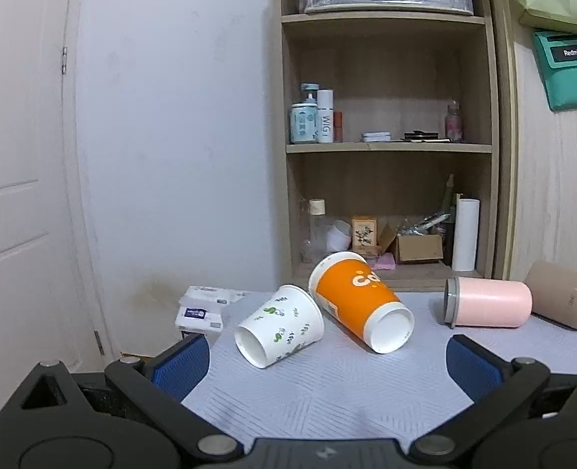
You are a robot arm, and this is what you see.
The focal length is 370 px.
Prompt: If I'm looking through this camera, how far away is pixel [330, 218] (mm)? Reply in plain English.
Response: The camera sees pixel [330, 218] at a depth of 1067 mm.

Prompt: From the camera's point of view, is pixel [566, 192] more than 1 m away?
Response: Nope

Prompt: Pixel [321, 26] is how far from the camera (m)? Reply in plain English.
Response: The camera is separated from pixel [321, 26] by 0.778 m.

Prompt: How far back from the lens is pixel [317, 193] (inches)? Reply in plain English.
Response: The range from the camera to pixel [317, 193] is 42.4 in.

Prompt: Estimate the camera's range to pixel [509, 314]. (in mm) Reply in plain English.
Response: Relative to the camera, pixel [509, 314] sits at a depth of 395 mm.

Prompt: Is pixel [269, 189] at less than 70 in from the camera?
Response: Yep

